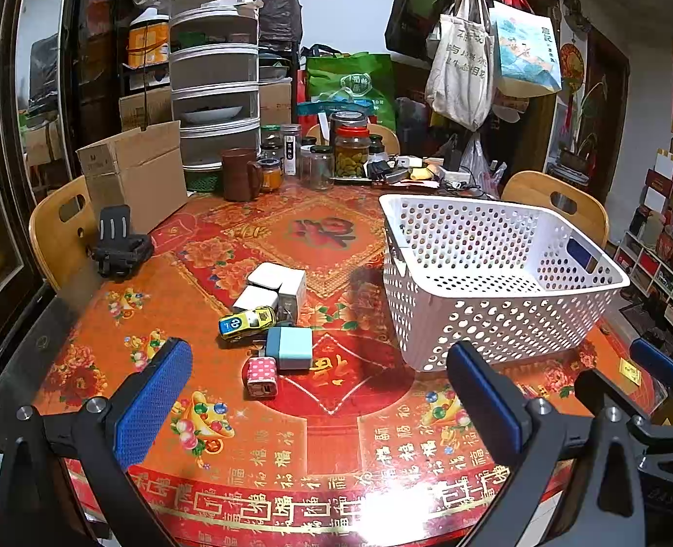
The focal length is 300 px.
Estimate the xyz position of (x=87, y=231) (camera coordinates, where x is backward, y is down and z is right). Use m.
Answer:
(-0.570, -0.097, -0.638)

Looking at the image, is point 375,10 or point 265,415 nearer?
point 265,415

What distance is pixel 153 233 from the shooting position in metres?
0.523

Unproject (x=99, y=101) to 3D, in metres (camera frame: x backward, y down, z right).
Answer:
(-0.752, -0.663, -0.925)

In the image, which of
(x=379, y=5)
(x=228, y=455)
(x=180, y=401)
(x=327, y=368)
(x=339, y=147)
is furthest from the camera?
(x=379, y=5)

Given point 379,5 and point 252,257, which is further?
point 379,5

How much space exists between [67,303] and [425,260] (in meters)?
0.575

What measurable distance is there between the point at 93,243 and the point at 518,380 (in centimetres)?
90.9

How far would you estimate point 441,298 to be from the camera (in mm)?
222

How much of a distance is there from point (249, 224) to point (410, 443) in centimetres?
48.3

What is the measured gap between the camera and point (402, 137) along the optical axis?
4.178 ft

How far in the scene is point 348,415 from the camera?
0.266m

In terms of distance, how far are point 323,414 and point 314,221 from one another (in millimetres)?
405

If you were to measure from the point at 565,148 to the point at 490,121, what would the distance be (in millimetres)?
1394

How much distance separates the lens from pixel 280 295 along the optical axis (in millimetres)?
334

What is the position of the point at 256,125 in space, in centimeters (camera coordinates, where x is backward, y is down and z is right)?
(-71.6, -39.6, -21.1)

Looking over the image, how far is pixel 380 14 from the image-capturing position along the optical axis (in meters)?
1.156

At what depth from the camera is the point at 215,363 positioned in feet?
0.992

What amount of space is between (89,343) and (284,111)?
1.054m

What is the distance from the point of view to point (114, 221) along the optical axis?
1.279ft

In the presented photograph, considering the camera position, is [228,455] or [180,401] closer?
[228,455]

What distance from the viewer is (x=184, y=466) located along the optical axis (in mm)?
201

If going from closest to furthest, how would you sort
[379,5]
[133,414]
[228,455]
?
[133,414] → [228,455] → [379,5]
